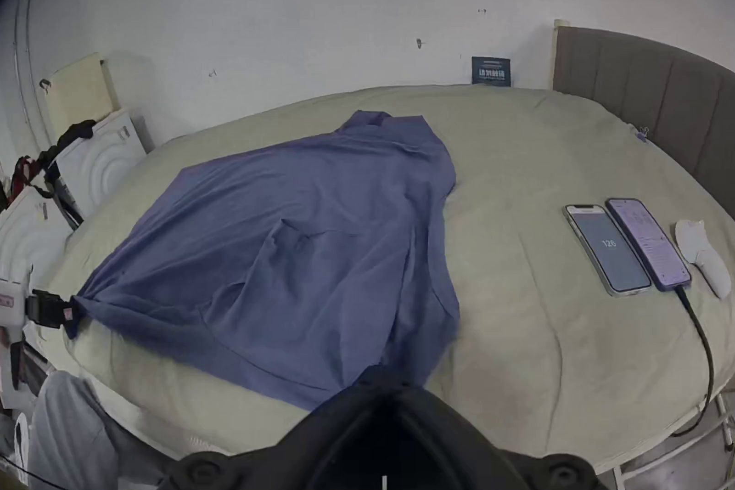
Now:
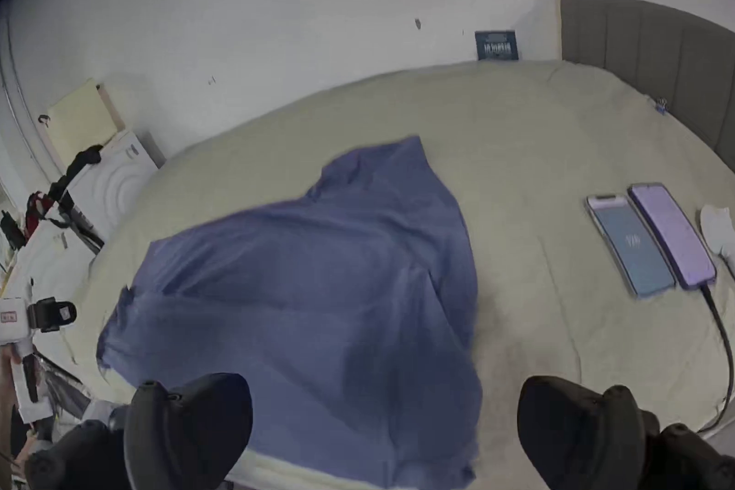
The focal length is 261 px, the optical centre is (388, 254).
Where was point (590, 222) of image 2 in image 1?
[568, 226]
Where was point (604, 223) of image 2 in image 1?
[582, 227]
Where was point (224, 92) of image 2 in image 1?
[223, 86]
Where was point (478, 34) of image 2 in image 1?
[475, 59]
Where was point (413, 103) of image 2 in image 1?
[407, 114]
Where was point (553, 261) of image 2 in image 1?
[532, 255]
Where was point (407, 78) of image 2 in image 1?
[403, 93]
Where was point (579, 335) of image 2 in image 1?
[558, 322]
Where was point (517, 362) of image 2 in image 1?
[497, 343]
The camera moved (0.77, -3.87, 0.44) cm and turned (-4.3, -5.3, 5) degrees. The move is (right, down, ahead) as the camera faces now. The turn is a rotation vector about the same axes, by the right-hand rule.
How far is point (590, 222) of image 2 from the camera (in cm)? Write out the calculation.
Match in image 1: (568, 226)
Lens distortion: too large to triangulate
Depth ≈ 24.5 cm
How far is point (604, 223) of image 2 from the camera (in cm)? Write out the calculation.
Match in image 1: (582, 227)
Lens distortion: too large to triangulate
Depth ≈ 23.7 cm
